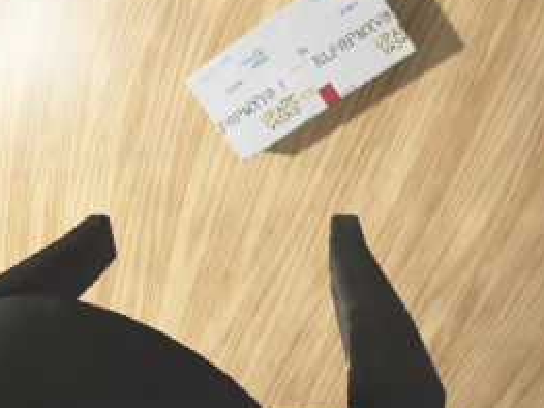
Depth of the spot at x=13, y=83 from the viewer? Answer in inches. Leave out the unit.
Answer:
11.8
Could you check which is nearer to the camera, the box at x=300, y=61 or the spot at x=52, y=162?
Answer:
box at x=300, y=61
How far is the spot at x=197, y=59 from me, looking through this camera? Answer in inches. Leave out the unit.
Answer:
10.9
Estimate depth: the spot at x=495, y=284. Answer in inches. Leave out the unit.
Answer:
12.1
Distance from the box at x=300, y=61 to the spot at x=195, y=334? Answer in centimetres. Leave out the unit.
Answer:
20.6
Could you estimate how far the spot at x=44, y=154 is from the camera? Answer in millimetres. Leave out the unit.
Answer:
317
